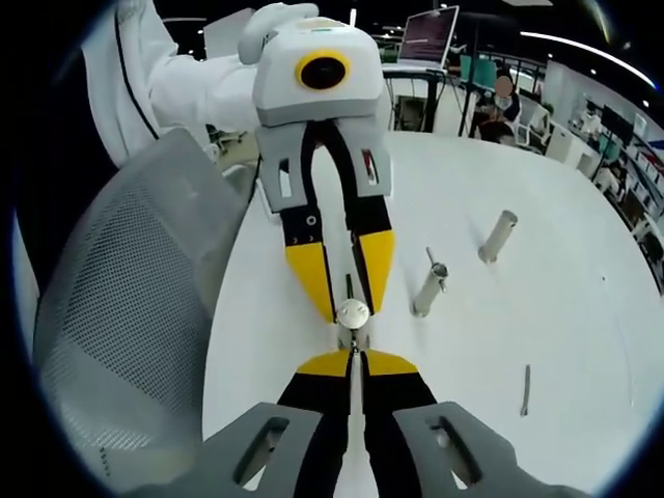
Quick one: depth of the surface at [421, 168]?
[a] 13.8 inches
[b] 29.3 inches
a

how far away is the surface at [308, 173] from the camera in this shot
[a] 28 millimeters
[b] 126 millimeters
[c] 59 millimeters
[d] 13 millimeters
b

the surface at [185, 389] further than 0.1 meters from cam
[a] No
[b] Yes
b

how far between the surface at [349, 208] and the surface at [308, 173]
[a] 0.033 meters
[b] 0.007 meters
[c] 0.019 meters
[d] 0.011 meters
a

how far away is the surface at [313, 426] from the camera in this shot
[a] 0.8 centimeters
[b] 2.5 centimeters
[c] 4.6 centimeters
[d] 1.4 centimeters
c

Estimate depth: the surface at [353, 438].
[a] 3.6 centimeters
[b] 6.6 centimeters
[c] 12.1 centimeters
c

